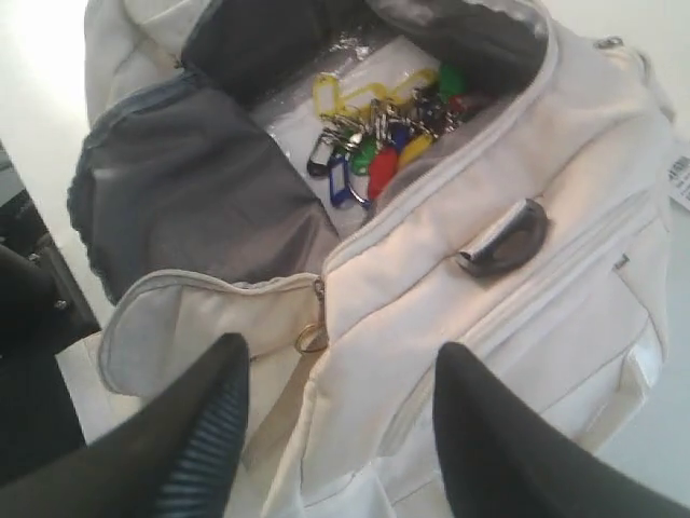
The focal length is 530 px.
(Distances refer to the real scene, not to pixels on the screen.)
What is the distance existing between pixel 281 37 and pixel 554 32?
26.1 centimetres

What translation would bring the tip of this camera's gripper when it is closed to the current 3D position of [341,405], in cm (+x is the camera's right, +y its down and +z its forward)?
(-0.1, 4.9, 13.6)

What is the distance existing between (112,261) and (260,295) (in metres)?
0.133

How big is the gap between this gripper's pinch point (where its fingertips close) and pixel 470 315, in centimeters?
14.5

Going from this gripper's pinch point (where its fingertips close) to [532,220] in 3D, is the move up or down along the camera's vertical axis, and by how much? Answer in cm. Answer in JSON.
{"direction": "up", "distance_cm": 3.9}

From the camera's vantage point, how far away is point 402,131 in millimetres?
442

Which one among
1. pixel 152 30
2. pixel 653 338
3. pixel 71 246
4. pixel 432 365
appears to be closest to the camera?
pixel 432 365

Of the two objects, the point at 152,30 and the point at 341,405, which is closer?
the point at 341,405

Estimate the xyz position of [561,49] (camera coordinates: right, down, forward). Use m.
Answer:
(0.119, -0.102, 0.293)

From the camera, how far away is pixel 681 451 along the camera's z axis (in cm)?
34.7

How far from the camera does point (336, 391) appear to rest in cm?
25.4

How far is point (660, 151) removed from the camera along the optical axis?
0.924 feet

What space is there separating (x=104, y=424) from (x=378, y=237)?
0.332 meters

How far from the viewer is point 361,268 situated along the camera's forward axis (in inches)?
10.64

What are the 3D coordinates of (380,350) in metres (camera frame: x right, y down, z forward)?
(0.017, 0.054, 0.253)

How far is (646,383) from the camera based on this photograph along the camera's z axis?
0.347m

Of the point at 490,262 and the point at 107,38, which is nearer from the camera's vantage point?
the point at 490,262

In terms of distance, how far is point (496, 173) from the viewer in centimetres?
29.2

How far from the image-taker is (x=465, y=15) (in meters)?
0.363

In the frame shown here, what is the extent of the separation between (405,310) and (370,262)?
31 mm

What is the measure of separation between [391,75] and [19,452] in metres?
0.470

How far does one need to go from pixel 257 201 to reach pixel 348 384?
198 mm

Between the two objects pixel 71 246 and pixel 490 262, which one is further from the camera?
pixel 71 246

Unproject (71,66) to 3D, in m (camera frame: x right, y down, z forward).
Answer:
(-0.372, -0.232, 0.735)

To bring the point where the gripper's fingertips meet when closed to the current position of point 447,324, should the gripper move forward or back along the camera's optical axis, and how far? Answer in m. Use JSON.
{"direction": "forward", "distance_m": 0.136}

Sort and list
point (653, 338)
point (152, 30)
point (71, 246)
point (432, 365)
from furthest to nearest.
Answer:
point (71, 246), point (152, 30), point (653, 338), point (432, 365)

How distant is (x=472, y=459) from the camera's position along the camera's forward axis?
0.092 metres
